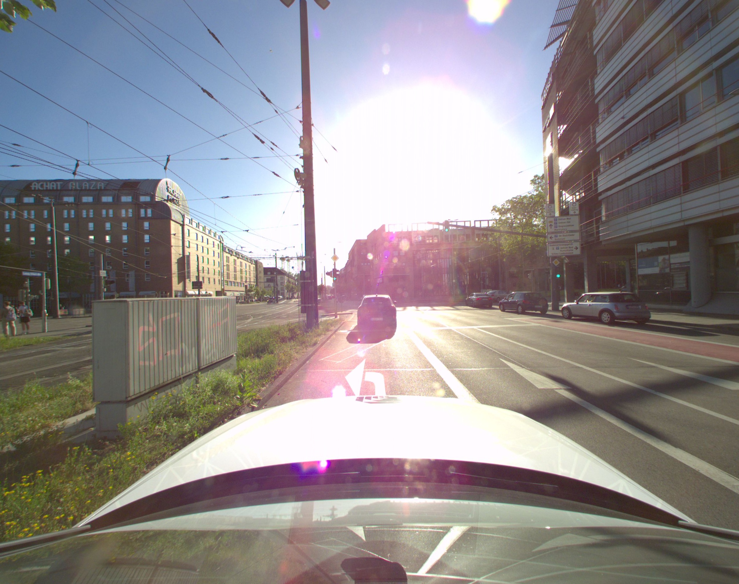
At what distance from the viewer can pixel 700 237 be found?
12991 mm

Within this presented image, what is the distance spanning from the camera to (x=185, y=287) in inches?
2577

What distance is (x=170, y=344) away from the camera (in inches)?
142

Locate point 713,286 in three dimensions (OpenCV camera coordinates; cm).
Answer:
(1611, -18, 1314)

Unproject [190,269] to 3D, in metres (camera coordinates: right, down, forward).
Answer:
(-45.44, -5.08, 68.40)

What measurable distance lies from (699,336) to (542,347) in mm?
5612

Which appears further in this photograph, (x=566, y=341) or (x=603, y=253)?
(x=603, y=253)

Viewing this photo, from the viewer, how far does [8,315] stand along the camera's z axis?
14594 millimetres

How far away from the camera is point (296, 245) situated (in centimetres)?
2261

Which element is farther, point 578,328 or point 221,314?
point 578,328

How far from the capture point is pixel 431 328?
11305mm

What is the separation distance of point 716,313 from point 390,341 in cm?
1522

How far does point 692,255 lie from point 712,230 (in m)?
1.41

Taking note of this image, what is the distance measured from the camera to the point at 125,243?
59.1 m

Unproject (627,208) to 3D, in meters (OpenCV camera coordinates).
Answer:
(15.02, -4.77, 16.40)

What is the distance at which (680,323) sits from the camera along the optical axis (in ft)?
37.1

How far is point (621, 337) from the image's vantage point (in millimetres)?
8597

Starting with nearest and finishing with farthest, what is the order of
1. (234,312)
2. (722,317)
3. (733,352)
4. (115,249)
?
(234,312) < (733,352) < (722,317) < (115,249)

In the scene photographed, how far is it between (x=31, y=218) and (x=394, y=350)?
3570 inches

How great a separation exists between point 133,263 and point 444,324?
237 ft

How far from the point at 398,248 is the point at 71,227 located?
7242 cm

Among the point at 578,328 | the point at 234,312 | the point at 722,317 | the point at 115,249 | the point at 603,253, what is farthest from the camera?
the point at 115,249

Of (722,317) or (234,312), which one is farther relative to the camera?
(722,317)
